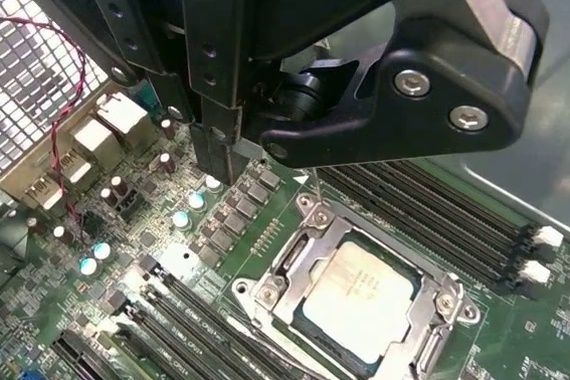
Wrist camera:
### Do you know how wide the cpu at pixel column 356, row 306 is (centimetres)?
The span of the cpu at pixel column 356, row 306 from edge to edge is 4.4 centimeters.

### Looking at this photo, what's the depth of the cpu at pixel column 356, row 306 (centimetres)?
The camera is separated from the cpu at pixel column 356, row 306 by 18.5 centimeters.

